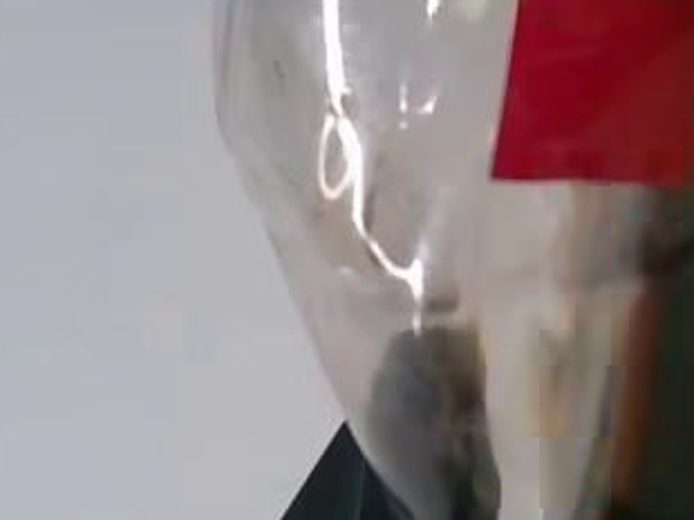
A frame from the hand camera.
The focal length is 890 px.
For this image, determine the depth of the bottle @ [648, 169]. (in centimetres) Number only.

5.6

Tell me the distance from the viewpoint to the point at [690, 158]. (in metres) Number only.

0.055

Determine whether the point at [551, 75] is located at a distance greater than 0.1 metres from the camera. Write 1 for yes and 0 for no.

0

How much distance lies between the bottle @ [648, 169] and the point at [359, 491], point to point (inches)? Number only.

1.4

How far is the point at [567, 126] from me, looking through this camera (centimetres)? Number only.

5.7

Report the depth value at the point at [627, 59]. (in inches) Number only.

2.2

